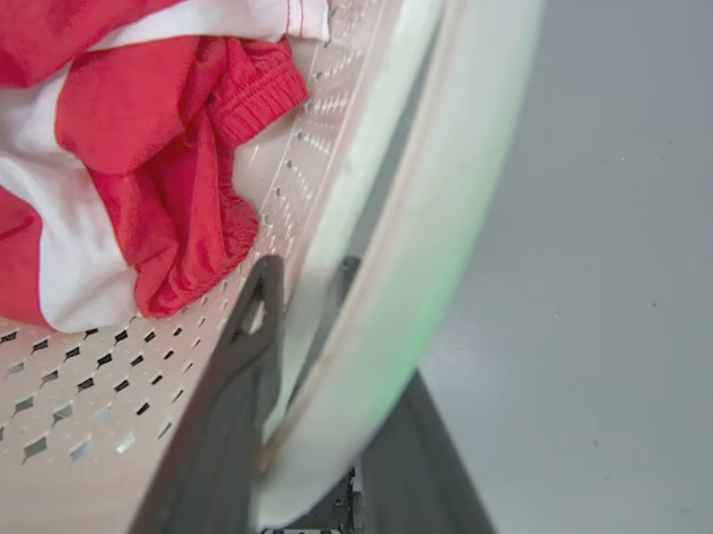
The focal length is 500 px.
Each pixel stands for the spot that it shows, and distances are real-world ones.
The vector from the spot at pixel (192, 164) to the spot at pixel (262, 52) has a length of 5.0 cm.
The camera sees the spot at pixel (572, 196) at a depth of 36.2 cm.
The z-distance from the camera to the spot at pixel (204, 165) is 18.0 cm.
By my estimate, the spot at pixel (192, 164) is 18.3 cm from the camera.
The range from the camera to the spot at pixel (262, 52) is 17.9 cm.
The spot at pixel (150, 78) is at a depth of 15.8 cm.
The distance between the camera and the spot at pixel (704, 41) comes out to 35.8 cm.
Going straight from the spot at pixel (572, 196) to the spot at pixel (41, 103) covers 32.9 cm.
